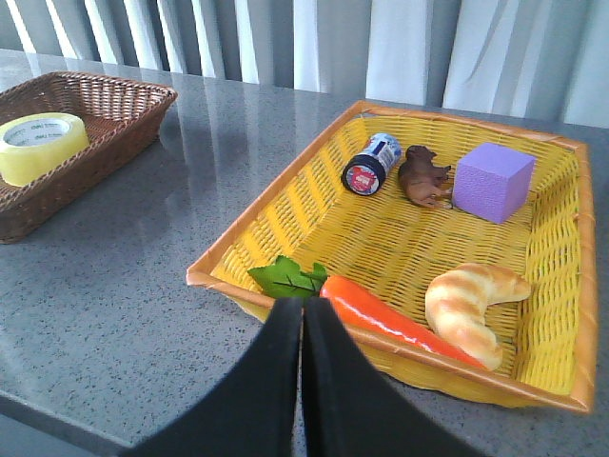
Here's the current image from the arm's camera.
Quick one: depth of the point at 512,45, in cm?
Around 70.6 cm.
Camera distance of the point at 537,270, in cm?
Around 44.4 cm.
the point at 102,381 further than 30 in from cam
No.
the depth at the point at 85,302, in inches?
17.7 in from the camera.
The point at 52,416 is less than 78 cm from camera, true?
Yes.
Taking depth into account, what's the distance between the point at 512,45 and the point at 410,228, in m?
approx 0.379 m
